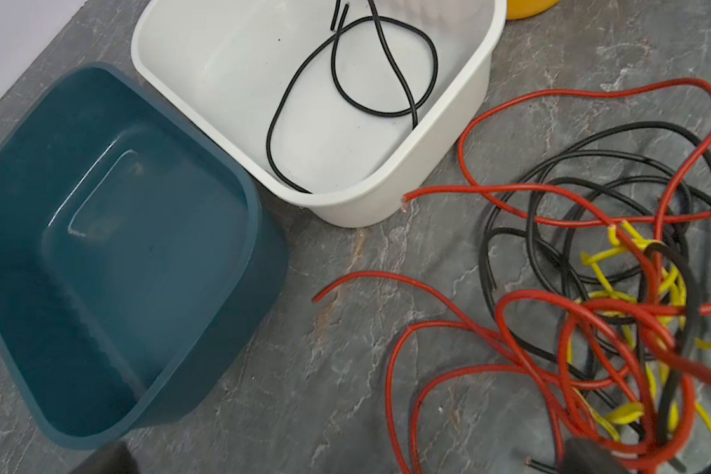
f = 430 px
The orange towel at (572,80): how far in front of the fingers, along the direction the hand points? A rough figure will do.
no orange towel in this image

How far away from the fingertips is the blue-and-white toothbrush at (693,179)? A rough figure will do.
not in this picture

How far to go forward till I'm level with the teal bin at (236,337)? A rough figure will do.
13 cm

